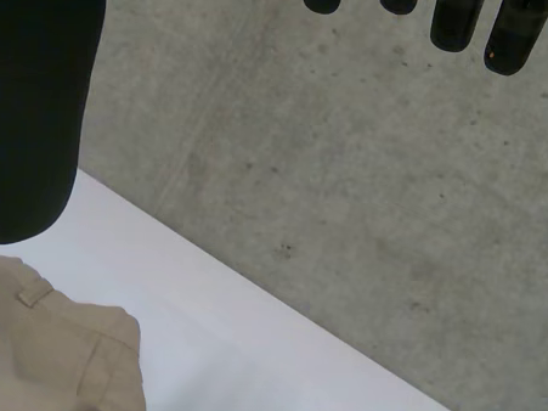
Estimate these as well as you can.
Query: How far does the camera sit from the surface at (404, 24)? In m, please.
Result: 0.625 meters
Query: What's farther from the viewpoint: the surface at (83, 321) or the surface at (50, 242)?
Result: the surface at (50, 242)
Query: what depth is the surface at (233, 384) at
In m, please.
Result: 0.567 meters
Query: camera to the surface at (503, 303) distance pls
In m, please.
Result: 0.658 meters
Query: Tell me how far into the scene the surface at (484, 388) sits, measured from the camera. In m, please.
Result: 0.689 meters
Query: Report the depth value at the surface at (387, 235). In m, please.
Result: 0.684 meters
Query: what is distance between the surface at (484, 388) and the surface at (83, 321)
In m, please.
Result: 0.564 meters
